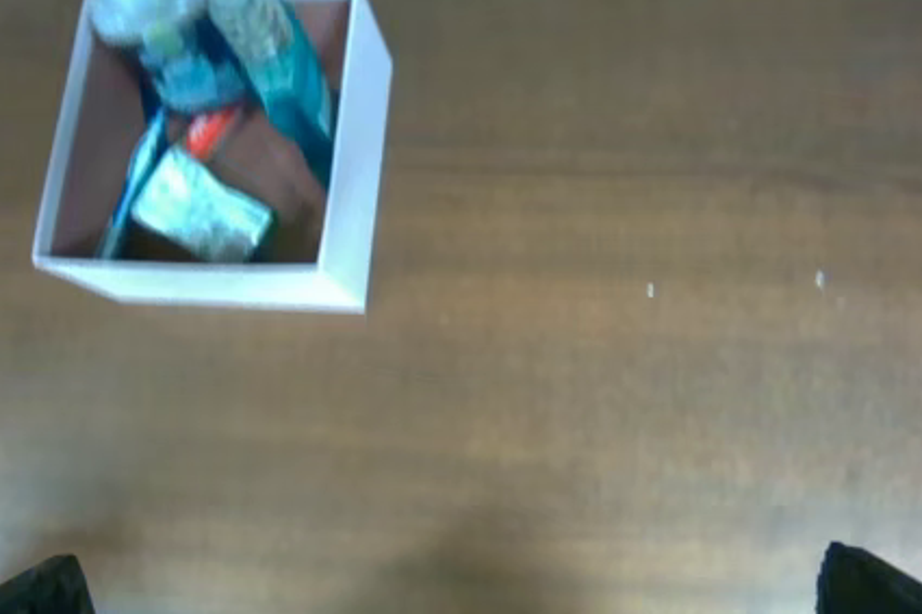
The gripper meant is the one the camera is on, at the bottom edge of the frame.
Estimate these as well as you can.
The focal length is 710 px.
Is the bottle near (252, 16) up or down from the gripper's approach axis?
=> You'd move up.
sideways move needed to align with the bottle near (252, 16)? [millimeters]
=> About 88 mm left.
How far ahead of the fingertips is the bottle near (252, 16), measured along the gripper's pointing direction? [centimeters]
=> Estimated 30.6 cm.
